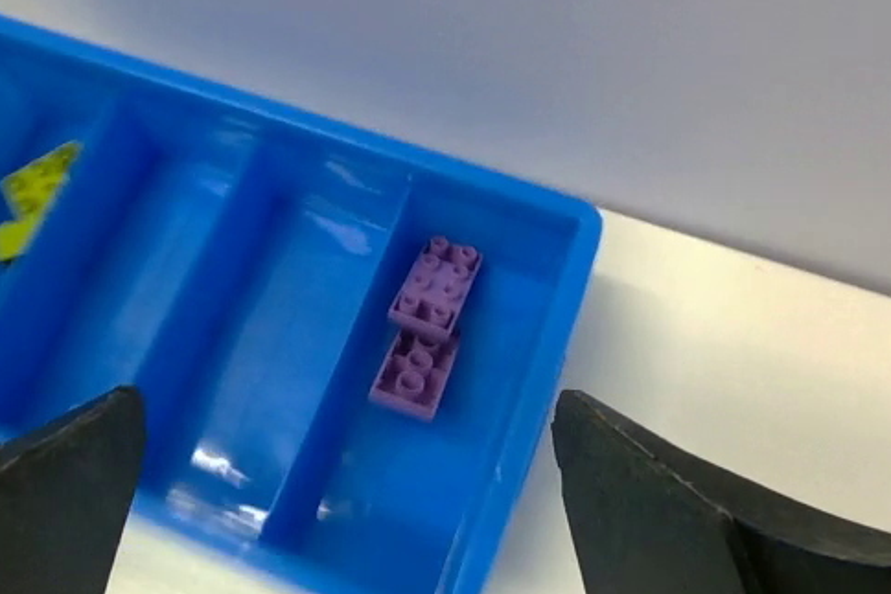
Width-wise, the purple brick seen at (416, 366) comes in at 0.030 m.
